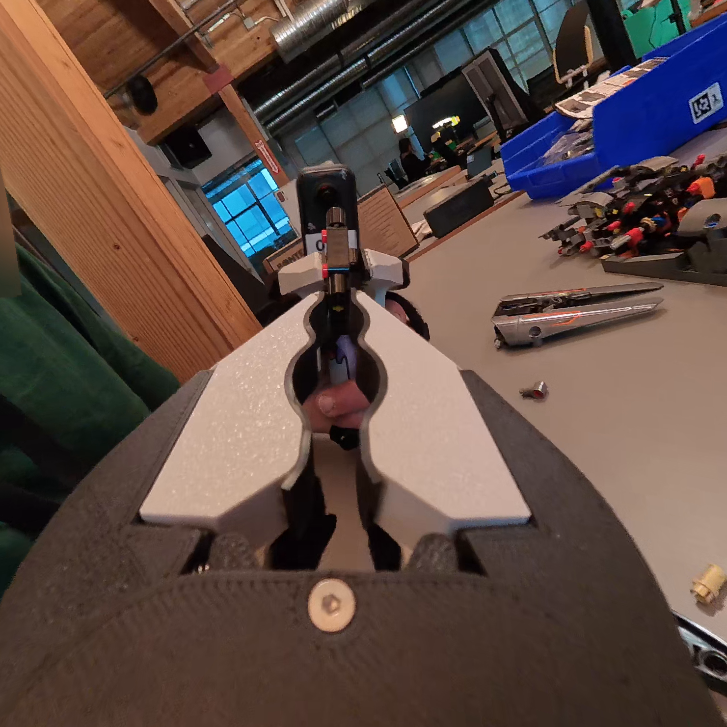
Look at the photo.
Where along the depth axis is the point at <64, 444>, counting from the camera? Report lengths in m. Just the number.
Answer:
0.239
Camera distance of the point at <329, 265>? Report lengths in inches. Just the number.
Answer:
5.3
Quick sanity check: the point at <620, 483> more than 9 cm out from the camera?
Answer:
Yep
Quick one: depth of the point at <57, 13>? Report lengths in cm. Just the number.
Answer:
281.5
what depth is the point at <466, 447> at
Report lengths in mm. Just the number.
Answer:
79
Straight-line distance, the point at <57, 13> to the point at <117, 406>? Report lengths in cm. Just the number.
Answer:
448.5
